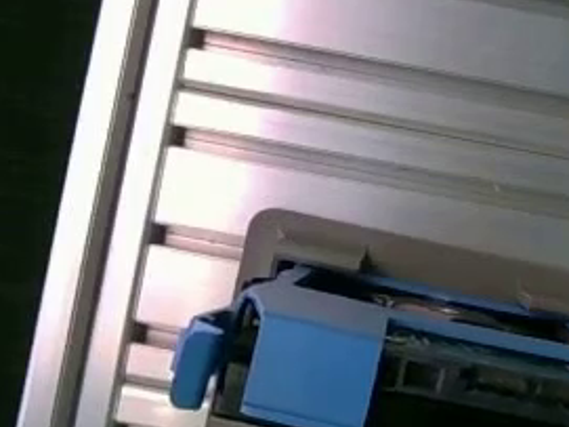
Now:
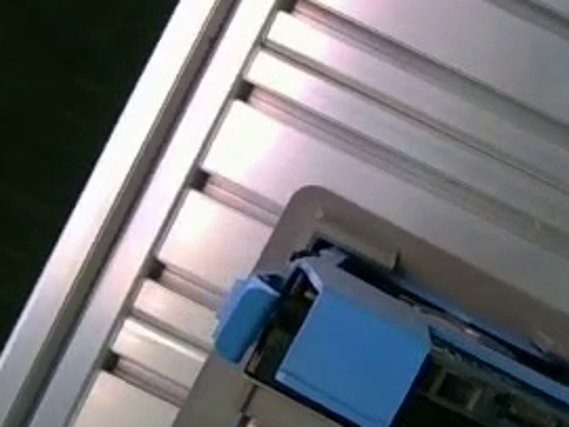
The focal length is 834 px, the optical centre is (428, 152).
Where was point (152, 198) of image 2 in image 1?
[115, 264]
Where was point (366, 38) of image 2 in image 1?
[281, 52]
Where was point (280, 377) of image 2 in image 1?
[245, 410]
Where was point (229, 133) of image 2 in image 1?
[173, 180]
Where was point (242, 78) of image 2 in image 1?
[171, 124]
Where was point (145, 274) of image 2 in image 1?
[129, 339]
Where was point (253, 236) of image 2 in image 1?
[222, 274]
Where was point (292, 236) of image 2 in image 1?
[257, 264]
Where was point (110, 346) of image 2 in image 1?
[114, 416]
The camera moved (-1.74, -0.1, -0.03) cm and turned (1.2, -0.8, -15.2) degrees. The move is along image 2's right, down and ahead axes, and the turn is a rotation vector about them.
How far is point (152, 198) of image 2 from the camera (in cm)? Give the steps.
Same point in image 1: (115, 264)
Lens distortion: small
Without the rotation = (115, 264) rotated by (-1.2, 0.8, 15.2) degrees = (107, 197)
Parallax in x = 107 - 152 = -45 px
Pixels from centre = 107 - 428 = -321 px
Depth = (focal length * move right - pixels from centre * move ahead) / parallax = (834 * (-1.74) - (-321) * (-0.03)) / (-45) = (-1451.16 - 9.63) / (-45) = -1460.79 / (-45) = 32.5 cm
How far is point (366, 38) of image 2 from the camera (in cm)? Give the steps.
Same point in image 1: (281, 52)
Lens distortion: small
Without the rotation = (281, 52) rotated by (-1.2, 0.8, 15.2) degrees = (322, 36)
Parallax in x = 322 - 366 = -44 px
Pixels from centre = 322 - 428 = -106 px
Depth = (focal length * move right - pixels from centre * move ahead) / parallax = (834 * (-1.74) - (-106) * (-0.03)) / (-44) = (-1451.16 - 3.18) / (-44) = -1454.34 / (-44) = 33.1 cm
